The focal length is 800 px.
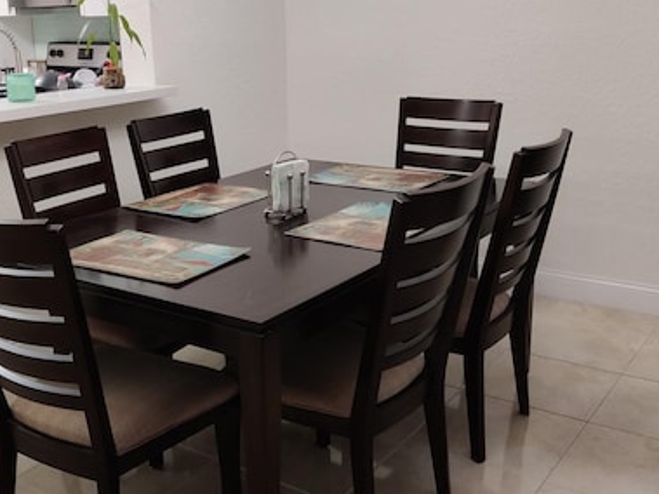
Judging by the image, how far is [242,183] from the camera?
2.79 metres

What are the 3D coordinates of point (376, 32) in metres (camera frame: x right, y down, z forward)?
(0.22, -1.06, 3.97)

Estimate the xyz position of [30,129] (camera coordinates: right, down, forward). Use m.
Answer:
(-1.15, -0.45, 2.96)

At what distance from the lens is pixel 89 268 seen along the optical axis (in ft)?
6.12

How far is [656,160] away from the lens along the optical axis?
347 centimetres

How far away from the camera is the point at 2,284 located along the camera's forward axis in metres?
1.52

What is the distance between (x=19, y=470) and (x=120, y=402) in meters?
0.82

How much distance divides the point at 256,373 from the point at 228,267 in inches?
14.3

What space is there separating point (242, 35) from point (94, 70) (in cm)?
119

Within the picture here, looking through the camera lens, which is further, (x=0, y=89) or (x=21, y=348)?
(x=0, y=89)

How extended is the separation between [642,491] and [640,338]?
113 cm

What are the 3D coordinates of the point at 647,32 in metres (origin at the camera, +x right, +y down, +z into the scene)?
(1.26, -0.86, 3.35)

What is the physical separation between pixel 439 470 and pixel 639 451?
2.35 feet

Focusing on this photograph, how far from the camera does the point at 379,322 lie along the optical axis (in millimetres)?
1786

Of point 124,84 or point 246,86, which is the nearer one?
point 124,84

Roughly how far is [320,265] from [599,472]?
115 centimetres

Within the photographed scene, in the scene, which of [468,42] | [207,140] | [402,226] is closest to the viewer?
[402,226]

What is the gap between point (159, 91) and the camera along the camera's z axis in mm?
3328

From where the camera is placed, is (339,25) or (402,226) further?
(339,25)

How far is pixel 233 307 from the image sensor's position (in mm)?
1654

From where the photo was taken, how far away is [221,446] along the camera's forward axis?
2085 millimetres

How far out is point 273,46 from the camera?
417 cm

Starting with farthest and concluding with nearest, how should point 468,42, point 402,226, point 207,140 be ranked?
point 468,42 > point 207,140 > point 402,226
